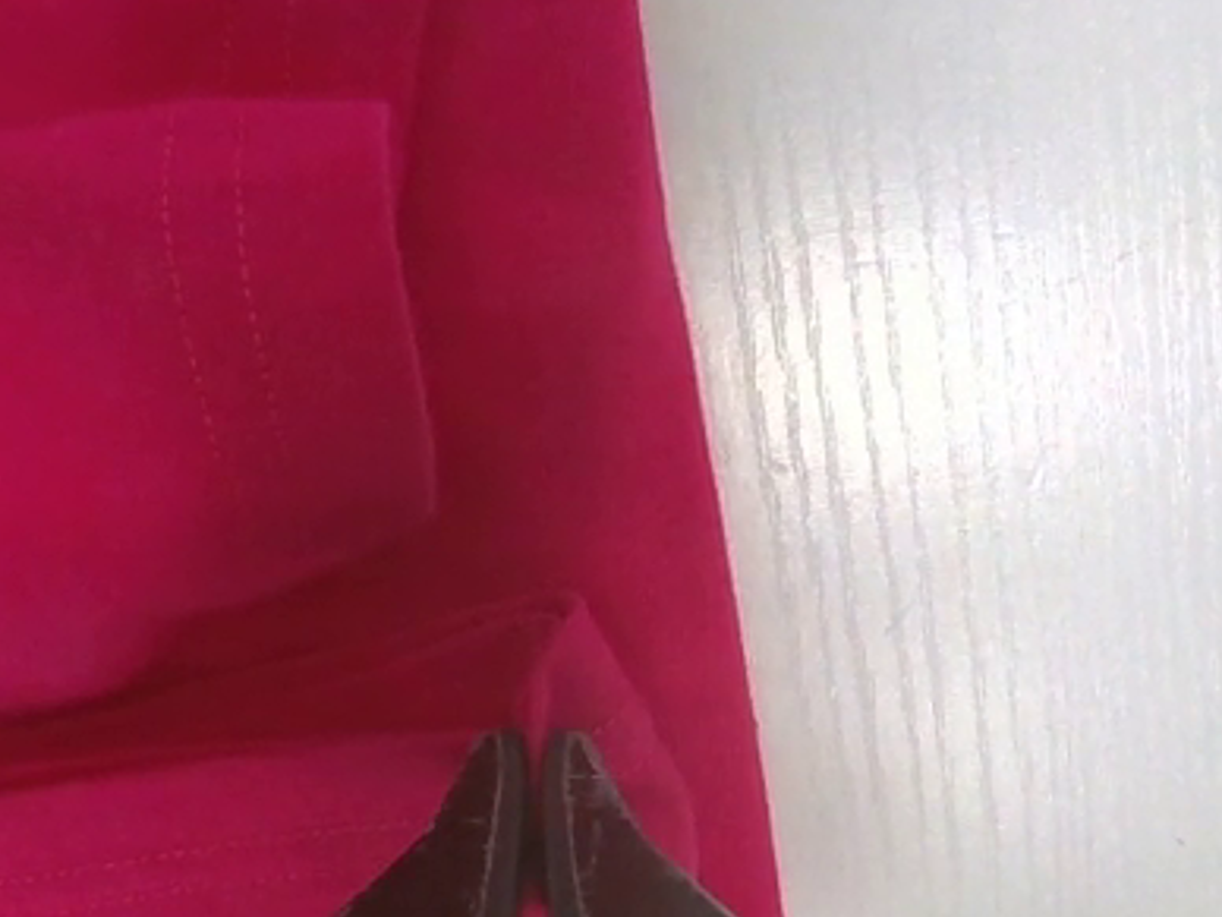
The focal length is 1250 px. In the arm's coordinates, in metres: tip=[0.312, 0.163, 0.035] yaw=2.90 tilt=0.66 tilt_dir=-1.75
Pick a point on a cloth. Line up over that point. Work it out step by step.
Cloth: pixel (118, 411)
Spot straight below the gripper: (550, 716)
Gap right in the picture ≈ -0.052 m
Gap up in the picture ≈ 0.039 m
Picture right, in the arm's axes = (cos(yaw), sin(yaw)) = (cos(2.90), sin(2.90)) = (-0.971, 0.239)
Picture up, in the arm's axes = (-sin(yaw), cos(yaw)) = (-0.239, -0.971)
Move = gap right × picture right + gap up × picture up = -0.052 × (-0.971, 0.239) + 0.039 × (-0.239, -0.971) = (0.041, -0.050) m
Goal = tip + move = (0.312, 0.163) + (0.041, -0.050) = (0.353, 0.113) m
Length of the move = √(0.041² + (-0.050)²) = 0.065 m
Lined up already (within 0.02 m)? 0.065 ≥ 0.02, so no
